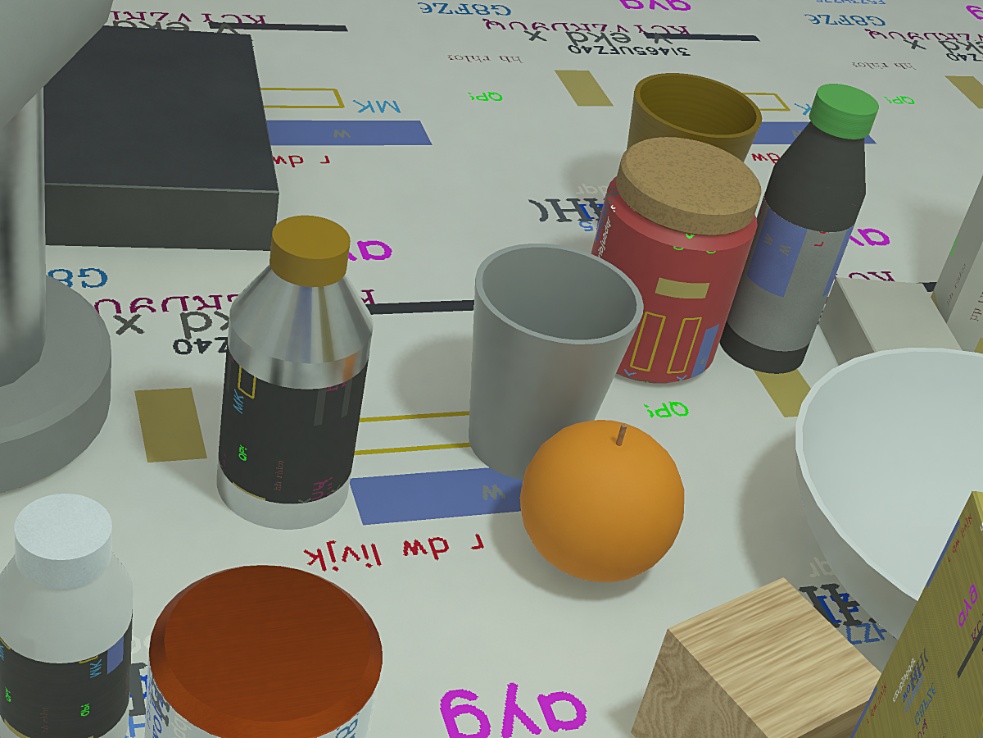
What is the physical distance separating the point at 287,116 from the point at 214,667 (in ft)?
1.793

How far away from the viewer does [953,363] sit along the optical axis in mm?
709

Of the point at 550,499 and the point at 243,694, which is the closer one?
the point at 243,694

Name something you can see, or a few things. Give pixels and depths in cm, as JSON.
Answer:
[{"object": "jar", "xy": [678, 249], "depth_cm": 70.1}]

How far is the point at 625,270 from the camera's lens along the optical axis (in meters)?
0.719

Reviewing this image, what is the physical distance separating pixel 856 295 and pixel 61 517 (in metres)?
0.464

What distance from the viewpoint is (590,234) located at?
85.8cm

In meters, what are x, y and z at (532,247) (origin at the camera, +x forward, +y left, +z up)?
(0.674, -0.018, 0.055)

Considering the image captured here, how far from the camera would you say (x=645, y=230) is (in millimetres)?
704

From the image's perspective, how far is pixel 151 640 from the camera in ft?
1.386

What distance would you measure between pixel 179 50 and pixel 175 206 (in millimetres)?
150

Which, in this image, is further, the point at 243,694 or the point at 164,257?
the point at 164,257

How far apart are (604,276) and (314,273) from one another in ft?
0.522

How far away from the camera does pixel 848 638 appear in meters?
0.638

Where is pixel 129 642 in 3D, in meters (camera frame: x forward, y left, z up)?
(0.509, 0.123, -0.093)

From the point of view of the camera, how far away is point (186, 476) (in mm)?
647

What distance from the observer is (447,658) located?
59.2 cm

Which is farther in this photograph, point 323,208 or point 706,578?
point 323,208
